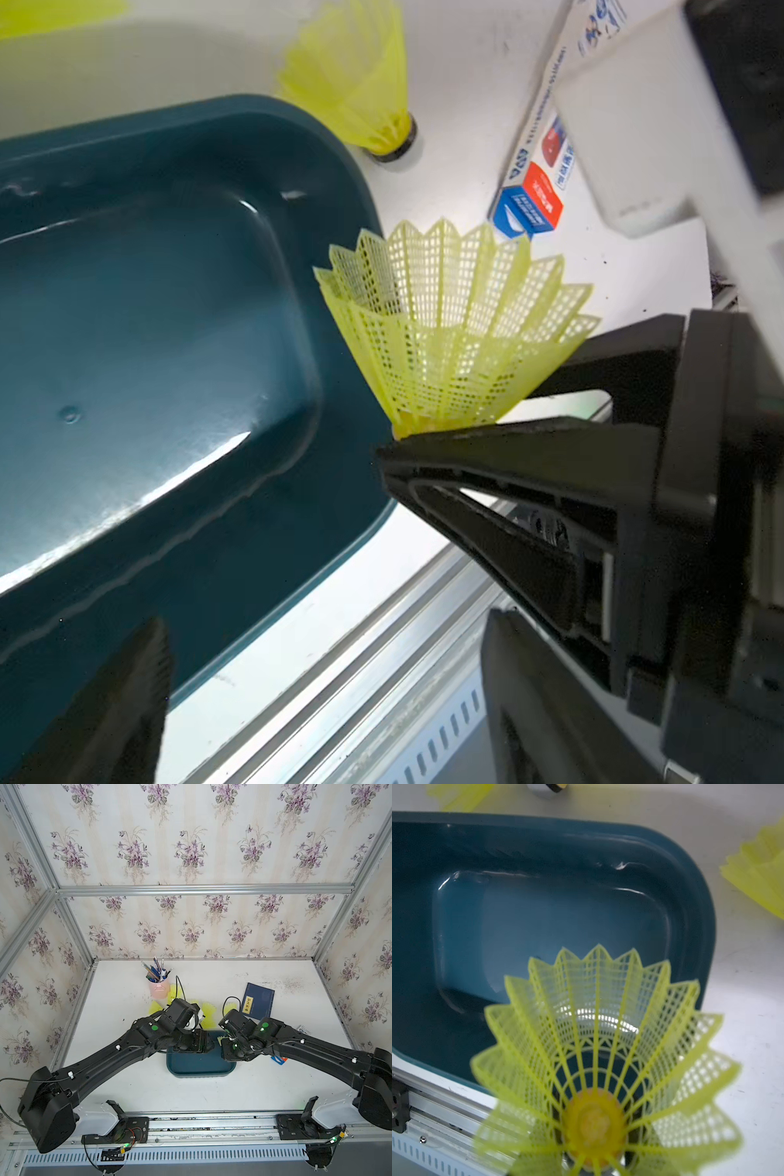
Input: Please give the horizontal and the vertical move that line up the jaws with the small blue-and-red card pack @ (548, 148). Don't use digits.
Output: Fourteen centimetres to the right; four centimetres up
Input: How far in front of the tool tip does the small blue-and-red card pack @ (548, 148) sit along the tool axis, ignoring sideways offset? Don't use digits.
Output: Thirty centimetres
